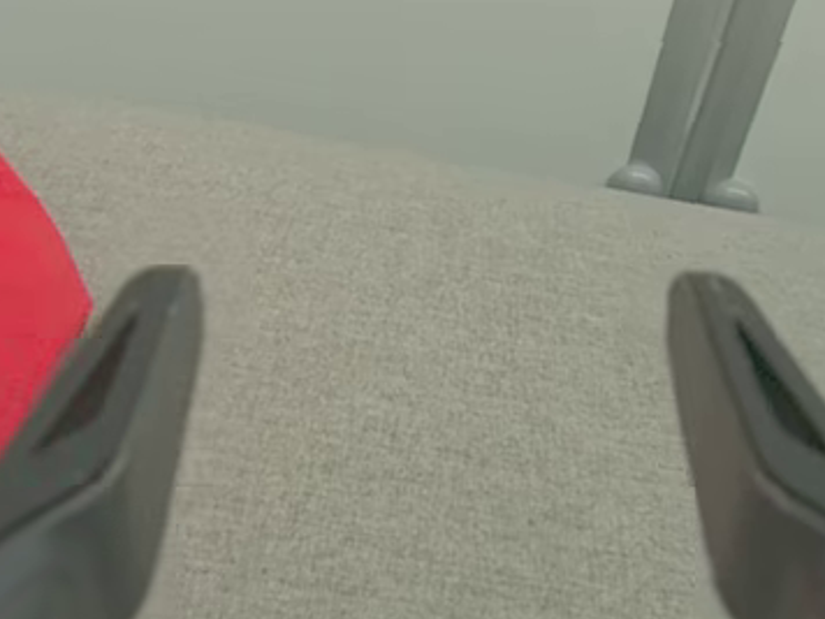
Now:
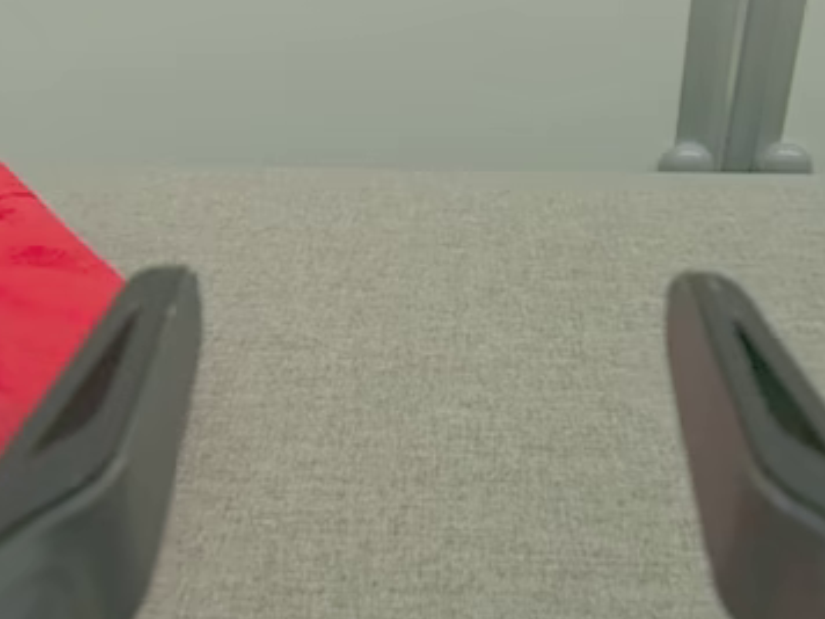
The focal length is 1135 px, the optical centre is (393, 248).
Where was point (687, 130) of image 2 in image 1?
[640, 152]
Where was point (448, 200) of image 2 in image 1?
[398, 183]
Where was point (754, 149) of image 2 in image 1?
[704, 182]
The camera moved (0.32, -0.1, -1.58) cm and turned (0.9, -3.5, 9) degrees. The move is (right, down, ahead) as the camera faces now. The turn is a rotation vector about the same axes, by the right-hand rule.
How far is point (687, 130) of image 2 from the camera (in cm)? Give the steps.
Match in image 1: (640, 152)
Lens distortion: small
With the camera's turn undone = (640, 152) rotated by (-0.9, 3.5, -9) degrees = (696, 125)
Parallax in x = 696 - 687 = 9 px, too small to triangulate
Estimated depth ≈ 79.5 cm
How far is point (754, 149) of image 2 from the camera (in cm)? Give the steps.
Match in image 1: (704, 182)
Lens distortion: small
With the camera's turn undone = (704, 182) rotated by (-0.9, 3.5, -9) degrees = (766, 145)
Parallax in x = 766 - 754 = 12 px
Pixels from centre = 766 - 393 = 373 px
Depth = (focal length · move right - pixels from centre · move ahead) / parallax = (1135 · 0.32 - 373 · (-1.58)) / 12 = (363.2 - (-589.34)) / 12 = 952.54 / 12 = 79.4 cm
